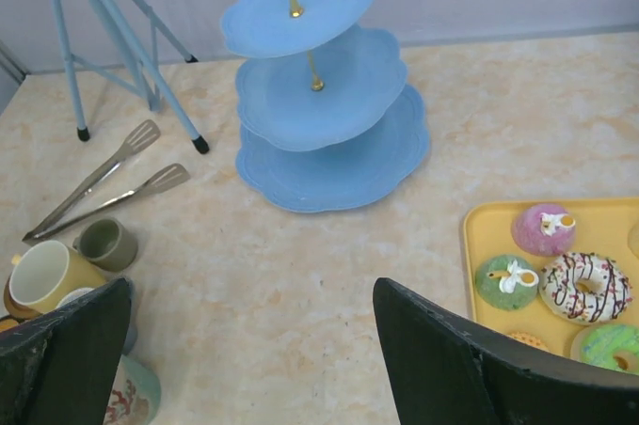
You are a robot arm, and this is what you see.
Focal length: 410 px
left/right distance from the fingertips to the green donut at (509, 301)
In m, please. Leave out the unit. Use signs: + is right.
+0.244
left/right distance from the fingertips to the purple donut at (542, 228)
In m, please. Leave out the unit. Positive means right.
+0.288
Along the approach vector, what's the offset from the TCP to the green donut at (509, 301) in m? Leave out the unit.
0.117
